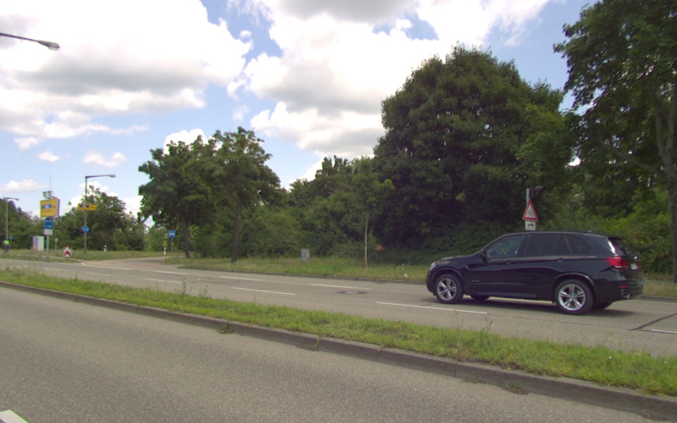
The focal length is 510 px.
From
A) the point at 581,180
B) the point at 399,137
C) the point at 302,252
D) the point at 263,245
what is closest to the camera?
the point at 581,180

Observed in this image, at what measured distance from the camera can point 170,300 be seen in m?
10.2

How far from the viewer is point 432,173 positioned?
26.5 m

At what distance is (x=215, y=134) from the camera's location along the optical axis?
33.8 m

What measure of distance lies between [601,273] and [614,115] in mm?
11586

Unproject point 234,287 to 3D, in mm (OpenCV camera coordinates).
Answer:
(-3407, 2450, 16775)

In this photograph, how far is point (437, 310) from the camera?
1083cm

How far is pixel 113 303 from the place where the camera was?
10694mm

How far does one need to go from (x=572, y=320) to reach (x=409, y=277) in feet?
36.6

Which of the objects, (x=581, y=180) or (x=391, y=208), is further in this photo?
(x=391, y=208)

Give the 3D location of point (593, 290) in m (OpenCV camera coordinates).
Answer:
(5.10, 1.53, 10.08)

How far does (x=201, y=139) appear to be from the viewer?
109 ft

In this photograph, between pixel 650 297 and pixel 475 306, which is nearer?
pixel 650 297

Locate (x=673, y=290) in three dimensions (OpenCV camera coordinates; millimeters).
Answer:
(6140, 1405, 9234)

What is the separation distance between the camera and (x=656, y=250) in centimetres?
954

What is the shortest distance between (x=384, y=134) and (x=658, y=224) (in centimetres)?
1529

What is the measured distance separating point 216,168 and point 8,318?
2097 centimetres

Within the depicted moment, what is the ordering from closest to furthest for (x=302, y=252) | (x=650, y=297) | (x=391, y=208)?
(x=650, y=297) < (x=391, y=208) < (x=302, y=252)

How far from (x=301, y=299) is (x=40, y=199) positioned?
124ft

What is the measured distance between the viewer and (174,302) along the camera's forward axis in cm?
974

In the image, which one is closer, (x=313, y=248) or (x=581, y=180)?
(x=581, y=180)

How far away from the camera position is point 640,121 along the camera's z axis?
19.2 m

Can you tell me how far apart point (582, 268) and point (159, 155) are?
45.2 metres
